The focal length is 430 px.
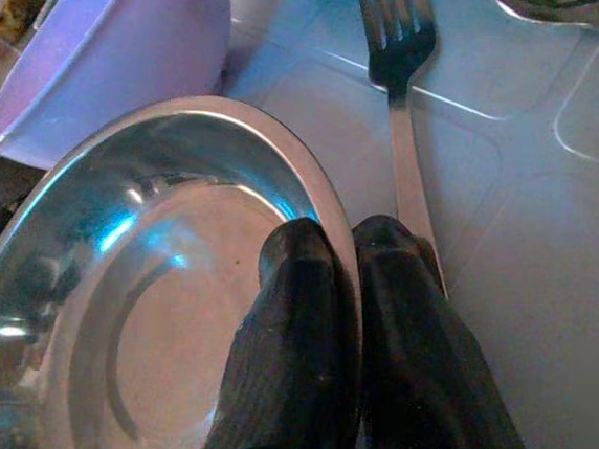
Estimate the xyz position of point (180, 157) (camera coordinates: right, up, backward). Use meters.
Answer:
(-0.041, 0.023, -0.146)

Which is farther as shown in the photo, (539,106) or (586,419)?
(539,106)

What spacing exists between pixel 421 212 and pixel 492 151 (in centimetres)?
2.5

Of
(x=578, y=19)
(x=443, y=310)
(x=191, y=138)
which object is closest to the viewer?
(x=443, y=310)

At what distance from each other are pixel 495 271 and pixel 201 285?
0.09 m

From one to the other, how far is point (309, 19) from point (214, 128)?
0.333ft

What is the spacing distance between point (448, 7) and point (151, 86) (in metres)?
0.11

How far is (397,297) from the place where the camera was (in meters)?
0.07

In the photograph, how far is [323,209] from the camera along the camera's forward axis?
84 mm

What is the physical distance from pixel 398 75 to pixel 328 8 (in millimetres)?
72

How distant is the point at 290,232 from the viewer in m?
0.08

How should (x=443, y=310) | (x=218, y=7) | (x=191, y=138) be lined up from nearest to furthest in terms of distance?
(x=443, y=310) < (x=191, y=138) < (x=218, y=7)

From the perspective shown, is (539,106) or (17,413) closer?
(539,106)

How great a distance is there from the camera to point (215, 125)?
0.12 meters

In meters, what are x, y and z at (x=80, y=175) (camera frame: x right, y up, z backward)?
(-0.080, 0.018, -0.154)

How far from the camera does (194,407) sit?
0.13 meters

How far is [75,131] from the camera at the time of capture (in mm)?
158

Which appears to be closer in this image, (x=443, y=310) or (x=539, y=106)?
(x=443, y=310)

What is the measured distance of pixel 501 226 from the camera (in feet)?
0.34

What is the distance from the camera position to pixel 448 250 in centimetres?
10.8

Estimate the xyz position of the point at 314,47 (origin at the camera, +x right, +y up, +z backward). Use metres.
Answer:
(0.007, 0.077, -0.182)

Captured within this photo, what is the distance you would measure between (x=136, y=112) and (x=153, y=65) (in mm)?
28

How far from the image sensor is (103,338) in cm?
15.9
